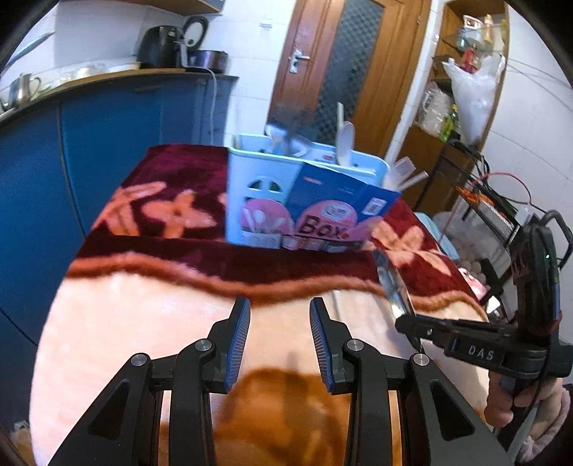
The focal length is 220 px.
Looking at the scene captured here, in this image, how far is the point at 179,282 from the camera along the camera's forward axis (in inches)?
7.35

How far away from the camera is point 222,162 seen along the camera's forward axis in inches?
15.68

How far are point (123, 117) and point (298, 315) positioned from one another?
0.759 meters

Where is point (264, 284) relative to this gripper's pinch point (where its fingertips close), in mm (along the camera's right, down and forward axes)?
(-16, 2, 78)

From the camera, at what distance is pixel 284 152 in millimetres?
233

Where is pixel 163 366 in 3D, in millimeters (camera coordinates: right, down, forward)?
(-45, 47, 67)

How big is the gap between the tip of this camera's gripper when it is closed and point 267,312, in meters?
0.062

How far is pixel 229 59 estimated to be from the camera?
106.6 centimetres

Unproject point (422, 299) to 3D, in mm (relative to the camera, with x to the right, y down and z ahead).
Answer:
(179, 68, 235)

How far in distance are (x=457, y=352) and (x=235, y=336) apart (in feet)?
0.448

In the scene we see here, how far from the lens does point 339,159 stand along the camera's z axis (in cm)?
23.5

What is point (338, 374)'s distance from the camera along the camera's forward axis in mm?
66

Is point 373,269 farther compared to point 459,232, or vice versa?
point 459,232

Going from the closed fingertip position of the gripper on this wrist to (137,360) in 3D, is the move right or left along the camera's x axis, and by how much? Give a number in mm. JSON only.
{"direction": "left", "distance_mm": 54}

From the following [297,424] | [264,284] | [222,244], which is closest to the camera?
[297,424]

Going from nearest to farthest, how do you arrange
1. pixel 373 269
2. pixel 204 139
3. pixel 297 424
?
1. pixel 297 424
2. pixel 373 269
3. pixel 204 139

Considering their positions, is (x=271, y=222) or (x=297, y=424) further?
(x=271, y=222)

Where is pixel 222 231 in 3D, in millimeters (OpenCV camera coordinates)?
(-73, -17, 268)

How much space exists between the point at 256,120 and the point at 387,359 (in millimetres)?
1584

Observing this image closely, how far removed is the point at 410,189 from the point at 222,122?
1.247m

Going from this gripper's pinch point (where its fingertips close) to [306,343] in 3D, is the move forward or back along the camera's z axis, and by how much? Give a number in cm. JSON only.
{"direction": "forward", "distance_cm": 4.1}

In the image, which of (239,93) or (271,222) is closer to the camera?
(271,222)

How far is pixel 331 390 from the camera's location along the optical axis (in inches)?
2.54

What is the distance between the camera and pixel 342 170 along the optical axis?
0.192 metres

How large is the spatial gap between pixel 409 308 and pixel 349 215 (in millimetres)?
112

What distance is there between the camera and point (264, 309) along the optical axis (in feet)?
0.615

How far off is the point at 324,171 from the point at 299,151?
0.243 feet
